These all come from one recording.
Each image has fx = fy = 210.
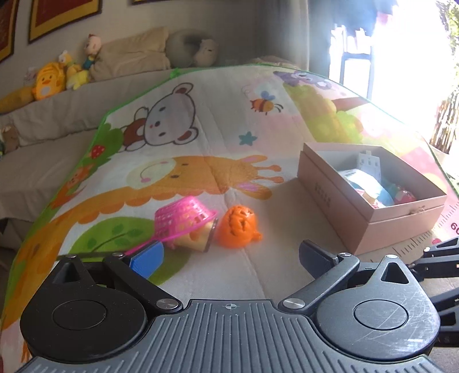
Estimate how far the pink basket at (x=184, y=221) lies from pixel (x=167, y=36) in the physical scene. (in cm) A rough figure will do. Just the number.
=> 125
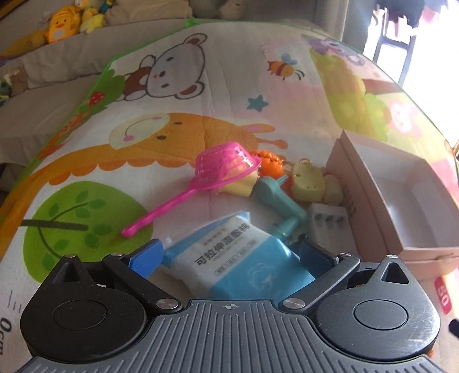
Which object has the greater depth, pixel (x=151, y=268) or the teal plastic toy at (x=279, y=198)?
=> teal plastic toy at (x=279, y=198)
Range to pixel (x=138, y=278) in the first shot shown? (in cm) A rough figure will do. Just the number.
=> 7
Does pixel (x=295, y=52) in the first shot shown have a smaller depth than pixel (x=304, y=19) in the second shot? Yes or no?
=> no
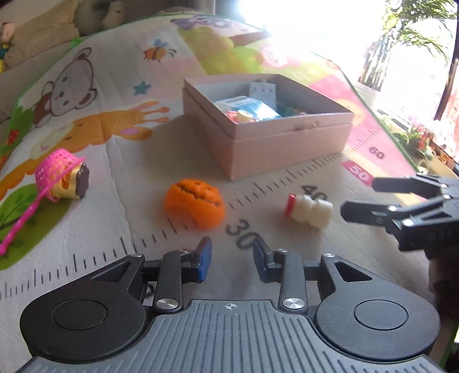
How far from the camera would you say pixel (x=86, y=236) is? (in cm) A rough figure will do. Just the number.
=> 17
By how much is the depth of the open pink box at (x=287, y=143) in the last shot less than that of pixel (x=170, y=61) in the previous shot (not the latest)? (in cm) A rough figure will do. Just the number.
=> 25
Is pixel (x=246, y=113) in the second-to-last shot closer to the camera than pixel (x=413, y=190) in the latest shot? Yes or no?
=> no
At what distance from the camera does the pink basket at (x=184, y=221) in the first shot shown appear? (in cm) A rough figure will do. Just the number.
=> 21
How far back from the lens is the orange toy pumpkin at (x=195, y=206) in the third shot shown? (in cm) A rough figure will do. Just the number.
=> 18
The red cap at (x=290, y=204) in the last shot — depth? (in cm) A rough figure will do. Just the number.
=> 20
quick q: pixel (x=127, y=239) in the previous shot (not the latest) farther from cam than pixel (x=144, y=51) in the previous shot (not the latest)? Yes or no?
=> no
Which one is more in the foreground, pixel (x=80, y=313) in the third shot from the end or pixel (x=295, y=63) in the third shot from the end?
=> pixel (x=80, y=313) in the third shot from the end
